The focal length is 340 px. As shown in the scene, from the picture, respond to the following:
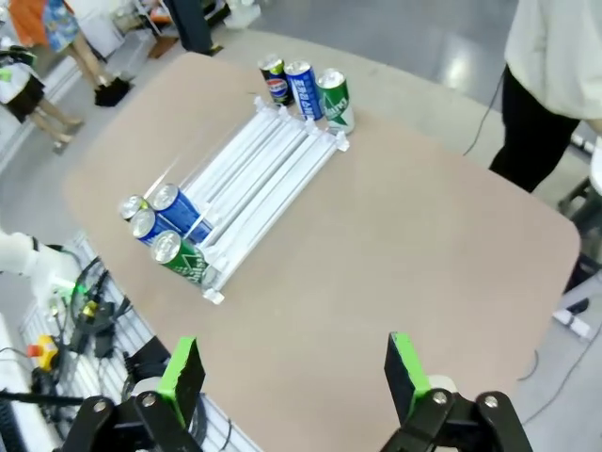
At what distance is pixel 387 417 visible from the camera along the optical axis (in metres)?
0.430

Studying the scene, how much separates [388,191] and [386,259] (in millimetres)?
123

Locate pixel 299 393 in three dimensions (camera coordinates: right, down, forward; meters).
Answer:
(-0.003, 0.239, 0.477)

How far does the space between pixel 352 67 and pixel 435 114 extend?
0.637 metres

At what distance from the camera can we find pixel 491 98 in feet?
5.301

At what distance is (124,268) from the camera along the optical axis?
661mm

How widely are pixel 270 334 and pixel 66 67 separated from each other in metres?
4.163

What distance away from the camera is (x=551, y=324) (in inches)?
45.59

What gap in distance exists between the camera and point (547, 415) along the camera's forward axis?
39.71 inches

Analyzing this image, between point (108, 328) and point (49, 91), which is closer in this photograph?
point (108, 328)

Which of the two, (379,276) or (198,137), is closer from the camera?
(379,276)

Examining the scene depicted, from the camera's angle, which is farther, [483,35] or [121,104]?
[121,104]

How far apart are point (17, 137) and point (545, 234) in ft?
15.576

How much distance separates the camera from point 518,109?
67.6 cm

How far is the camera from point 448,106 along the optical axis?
5.447 ft

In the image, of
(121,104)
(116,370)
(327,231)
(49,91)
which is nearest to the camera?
(327,231)

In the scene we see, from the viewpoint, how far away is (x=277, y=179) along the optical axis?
638mm

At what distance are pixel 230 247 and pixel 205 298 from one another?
10.3 centimetres

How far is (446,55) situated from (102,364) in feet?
7.590

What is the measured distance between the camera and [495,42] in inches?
70.14

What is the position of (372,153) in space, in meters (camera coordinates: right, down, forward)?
(0.132, -0.149, 0.614)

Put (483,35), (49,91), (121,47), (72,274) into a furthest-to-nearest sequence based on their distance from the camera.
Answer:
(49,91)
(121,47)
(483,35)
(72,274)

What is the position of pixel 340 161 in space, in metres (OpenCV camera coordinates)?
(0.073, -0.134, 0.624)
